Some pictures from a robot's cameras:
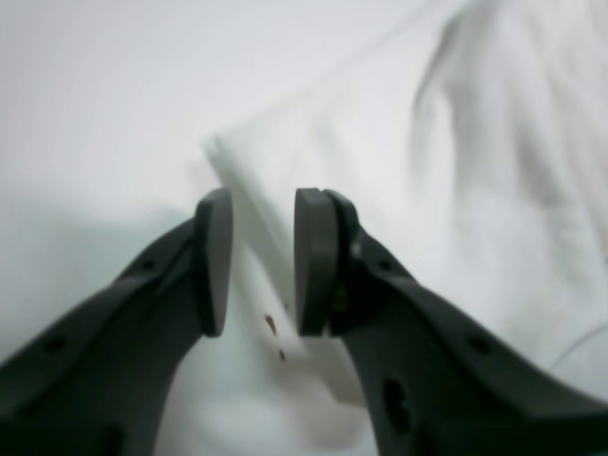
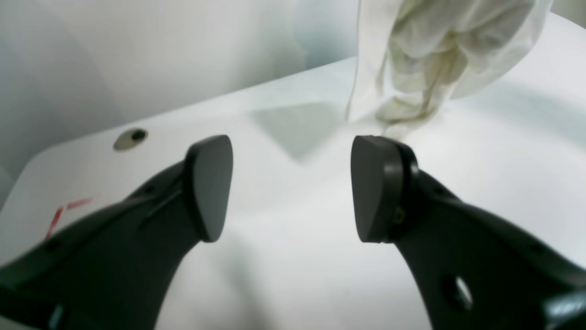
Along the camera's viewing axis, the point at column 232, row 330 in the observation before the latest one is 16.3 centimetres out.
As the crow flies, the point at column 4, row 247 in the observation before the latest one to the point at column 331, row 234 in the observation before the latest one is 19.8 centimetres.
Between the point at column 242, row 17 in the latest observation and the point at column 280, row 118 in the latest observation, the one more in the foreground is the point at column 280, row 118 in the latest observation.
